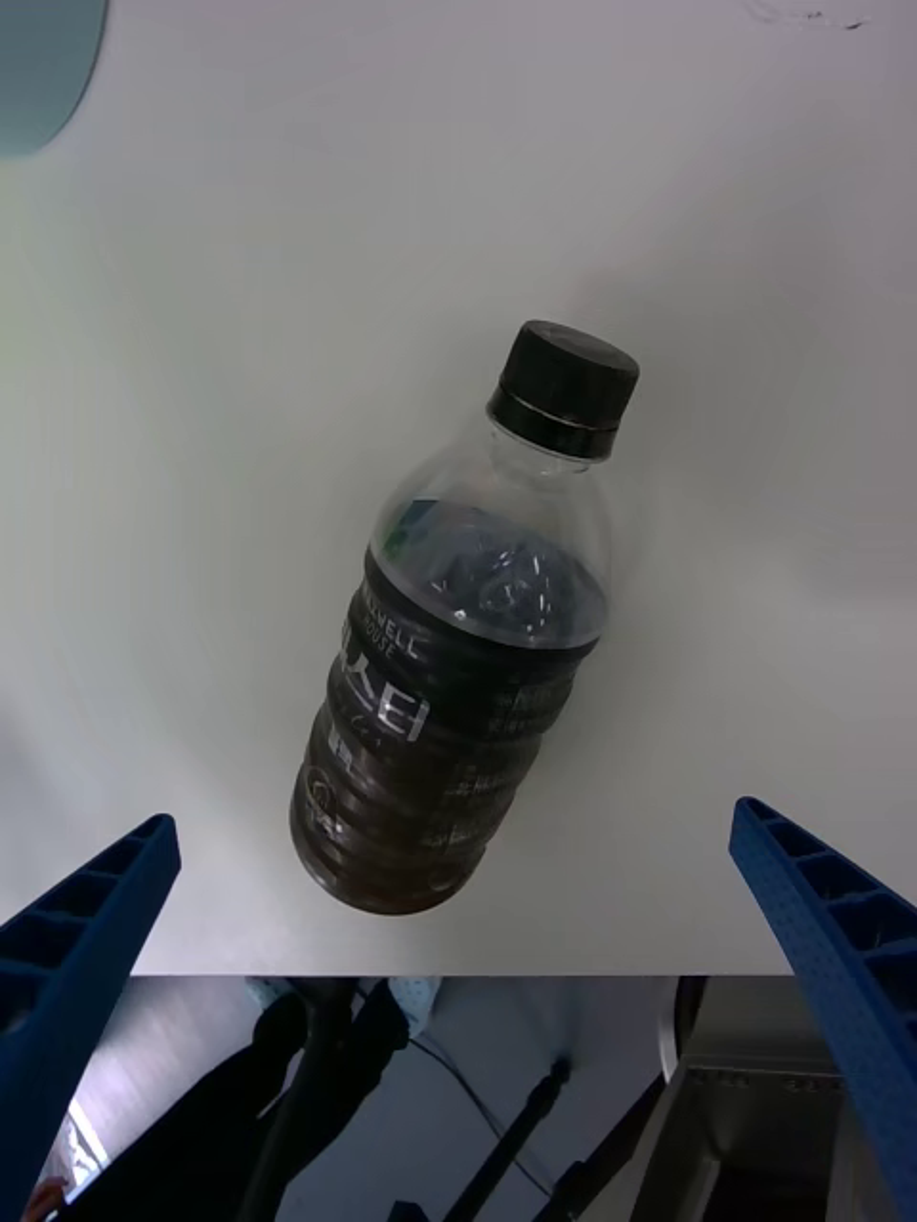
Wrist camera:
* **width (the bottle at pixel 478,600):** 6.2 cm
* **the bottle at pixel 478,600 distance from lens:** 18.2 cm
